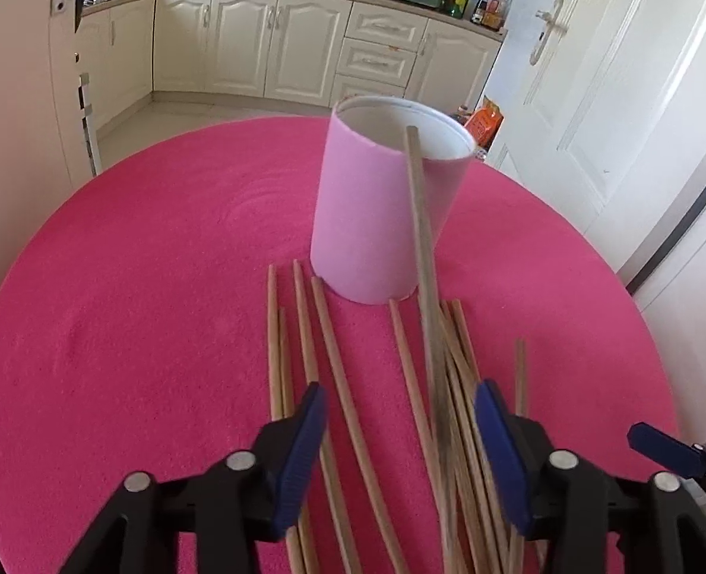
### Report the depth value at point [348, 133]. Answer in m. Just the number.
0.163

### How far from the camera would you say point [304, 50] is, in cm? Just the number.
173.4

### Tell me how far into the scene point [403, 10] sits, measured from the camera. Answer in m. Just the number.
1.502

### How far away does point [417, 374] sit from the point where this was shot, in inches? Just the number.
8.0

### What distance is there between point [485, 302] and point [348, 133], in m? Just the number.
0.157

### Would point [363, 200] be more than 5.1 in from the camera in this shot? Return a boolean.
True

